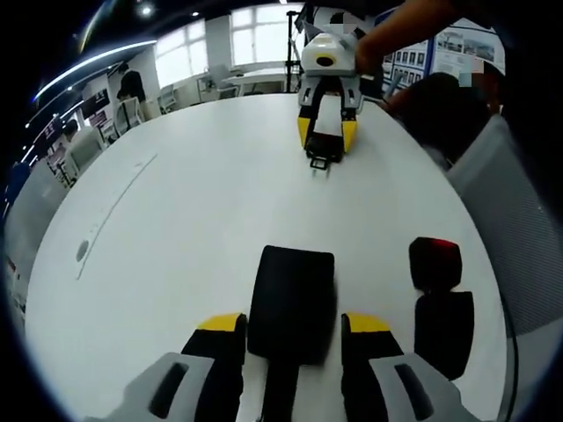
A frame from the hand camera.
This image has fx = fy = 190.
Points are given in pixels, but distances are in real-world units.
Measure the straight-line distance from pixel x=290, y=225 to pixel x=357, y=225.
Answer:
Looks like 66 mm.
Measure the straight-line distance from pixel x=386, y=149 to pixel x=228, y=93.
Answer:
Looks like 2036 mm.
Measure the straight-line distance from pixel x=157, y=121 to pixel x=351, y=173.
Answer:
Looks like 763 mm.
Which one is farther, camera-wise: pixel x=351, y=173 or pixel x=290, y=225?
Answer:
Pixel x=351, y=173.
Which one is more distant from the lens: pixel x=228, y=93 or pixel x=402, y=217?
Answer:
Pixel x=228, y=93 is further.
